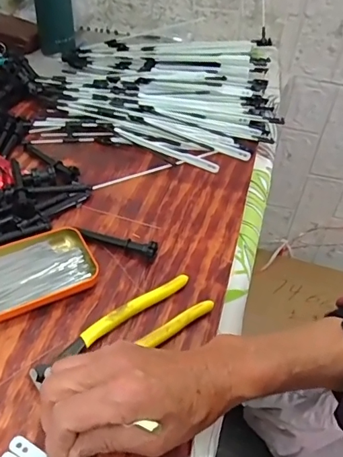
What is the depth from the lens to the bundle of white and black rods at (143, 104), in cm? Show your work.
Edges: (34, 80), (279, 94)
Actual size parallel to the image plane ≈ 34.5 cm
Apparent size = √((279 − 34)² + (94 − 80)²) = 245 px
Focal length ≈ 470 px
Distance from the camera = focal length × actual size / apparent size = 470 × 34.5 / 245 = 66.2 cm
